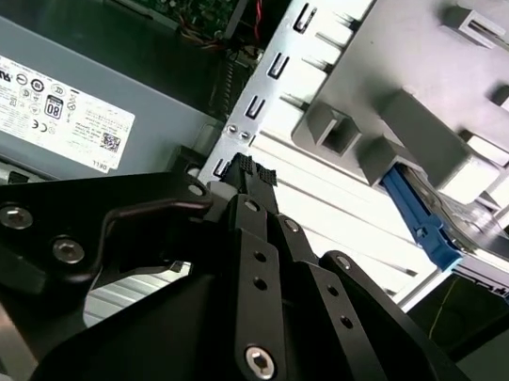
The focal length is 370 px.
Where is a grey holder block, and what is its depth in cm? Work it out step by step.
Position in the image: (467, 22)
Edges: (448, 10), (494, 39)
Apparent span = √((494 - 448)² + (39 - 10)²) = 54 px
Physical span ≈ 4.2 cm
Depth = focal length × physical span / apparent span = 370 × 4.2 / 54 = 28.8 cm
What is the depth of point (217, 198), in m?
0.13
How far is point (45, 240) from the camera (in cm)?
7.1
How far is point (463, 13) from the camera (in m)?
0.28
